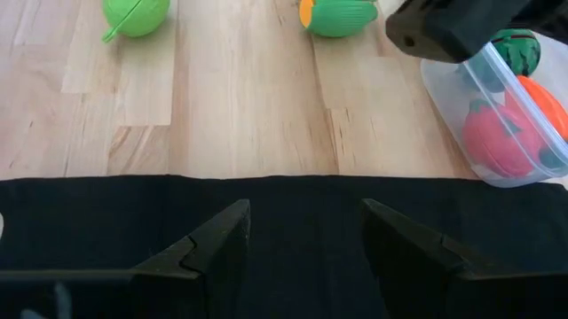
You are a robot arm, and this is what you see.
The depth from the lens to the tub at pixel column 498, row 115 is 221 mm.
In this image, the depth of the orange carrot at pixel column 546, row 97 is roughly 235 mm.
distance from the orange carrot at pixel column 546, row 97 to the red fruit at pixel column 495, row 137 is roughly 57 mm
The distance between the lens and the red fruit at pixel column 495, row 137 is 230 mm.
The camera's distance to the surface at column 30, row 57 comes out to 252 mm.
